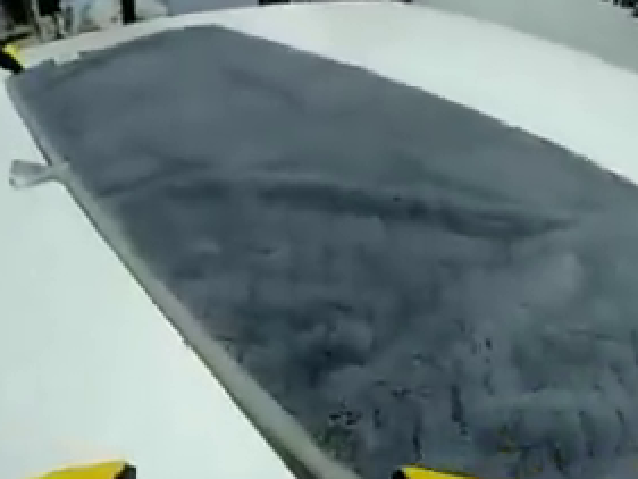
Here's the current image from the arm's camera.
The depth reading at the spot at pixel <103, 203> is 9.8 in.
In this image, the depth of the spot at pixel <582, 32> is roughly 84.0 in.
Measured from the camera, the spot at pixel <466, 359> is 6.6 in away.
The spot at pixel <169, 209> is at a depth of 9.5 in.
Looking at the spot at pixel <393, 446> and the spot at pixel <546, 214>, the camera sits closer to the spot at pixel <393, 446>.
